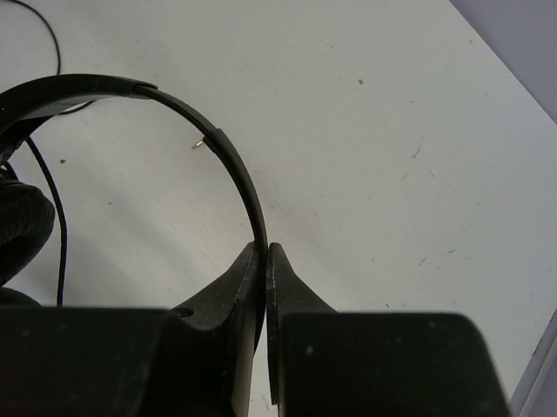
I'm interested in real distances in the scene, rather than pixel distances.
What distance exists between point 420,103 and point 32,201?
43.3 centimetres

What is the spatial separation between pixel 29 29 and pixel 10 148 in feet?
0.902

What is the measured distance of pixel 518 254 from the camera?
43.7 cm

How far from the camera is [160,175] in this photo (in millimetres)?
330

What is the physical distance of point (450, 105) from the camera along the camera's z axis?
451mm

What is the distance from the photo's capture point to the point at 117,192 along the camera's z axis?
0.317 meters

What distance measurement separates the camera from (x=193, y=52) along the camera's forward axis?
0.363 m

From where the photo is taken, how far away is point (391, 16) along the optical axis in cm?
45.0

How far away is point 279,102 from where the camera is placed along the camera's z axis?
381mm

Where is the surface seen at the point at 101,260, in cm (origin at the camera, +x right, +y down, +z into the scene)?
(-15.8, 4.2, 30.3)

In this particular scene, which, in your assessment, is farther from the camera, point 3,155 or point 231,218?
point 231,218

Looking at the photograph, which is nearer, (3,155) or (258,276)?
(258,276)

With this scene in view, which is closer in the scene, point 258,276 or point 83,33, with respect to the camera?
point 258,276

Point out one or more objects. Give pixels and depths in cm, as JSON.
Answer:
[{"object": "thin headband", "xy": [228, 165], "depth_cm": 12.2}, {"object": "earcup", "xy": [19, 228], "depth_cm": 14.3}]

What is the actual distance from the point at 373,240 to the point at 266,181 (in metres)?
0.137

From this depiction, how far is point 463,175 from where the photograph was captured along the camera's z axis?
1.427ft

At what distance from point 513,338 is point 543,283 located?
0.090 m

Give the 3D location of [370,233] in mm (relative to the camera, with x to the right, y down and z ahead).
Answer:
(103, 22, 382)
